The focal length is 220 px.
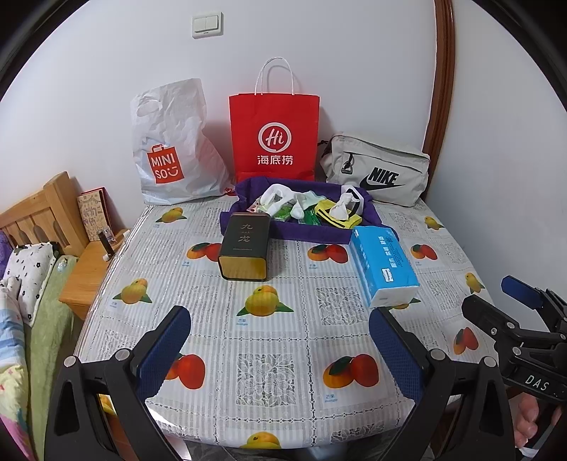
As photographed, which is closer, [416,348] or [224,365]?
[416,348]

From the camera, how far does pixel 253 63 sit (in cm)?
46.2

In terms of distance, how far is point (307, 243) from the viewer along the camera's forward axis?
454mm

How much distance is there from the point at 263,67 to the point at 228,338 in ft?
2.217

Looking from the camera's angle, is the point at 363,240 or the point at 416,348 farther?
the point at 363,240

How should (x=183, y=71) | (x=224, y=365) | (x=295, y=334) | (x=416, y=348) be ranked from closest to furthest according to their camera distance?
(x=416, y=348) < (x=224, y=365) < (x=295, y=334) < (x=183, y=71)

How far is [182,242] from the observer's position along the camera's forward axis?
44.6 cm

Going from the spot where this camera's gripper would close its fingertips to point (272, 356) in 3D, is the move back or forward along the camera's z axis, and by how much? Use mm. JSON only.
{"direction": "forward", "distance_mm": 150}

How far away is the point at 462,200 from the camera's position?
0.555 m

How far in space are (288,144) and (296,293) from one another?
0.385 m

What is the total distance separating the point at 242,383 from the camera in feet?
0.812

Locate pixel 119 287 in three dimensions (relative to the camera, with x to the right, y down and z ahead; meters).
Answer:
(-0.317, 0.081, 0.342)

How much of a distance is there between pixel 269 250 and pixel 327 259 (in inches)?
4.62

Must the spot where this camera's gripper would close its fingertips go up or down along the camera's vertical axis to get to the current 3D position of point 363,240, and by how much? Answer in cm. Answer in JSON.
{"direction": "up", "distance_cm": 4.5}

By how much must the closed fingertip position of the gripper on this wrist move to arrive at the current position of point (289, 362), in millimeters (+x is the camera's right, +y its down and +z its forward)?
(14, 128, 142)

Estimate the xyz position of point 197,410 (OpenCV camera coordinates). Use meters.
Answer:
(-0.108, 0.215, 0.211)

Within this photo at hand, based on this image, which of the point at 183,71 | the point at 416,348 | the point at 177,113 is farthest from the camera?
the point at 183,71

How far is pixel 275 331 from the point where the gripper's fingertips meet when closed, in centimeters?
20.1

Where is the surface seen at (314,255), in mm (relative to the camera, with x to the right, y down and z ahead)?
(70, 19, 430)

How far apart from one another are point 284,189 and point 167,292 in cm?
33.6

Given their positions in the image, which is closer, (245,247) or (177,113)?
(245,247)

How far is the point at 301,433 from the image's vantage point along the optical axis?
0.197 m

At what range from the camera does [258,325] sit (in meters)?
0.316

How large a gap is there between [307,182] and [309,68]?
14.32 inches

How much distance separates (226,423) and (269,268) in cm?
27.5

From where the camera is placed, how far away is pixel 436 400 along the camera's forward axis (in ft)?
0.135

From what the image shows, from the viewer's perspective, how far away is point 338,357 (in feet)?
0.912
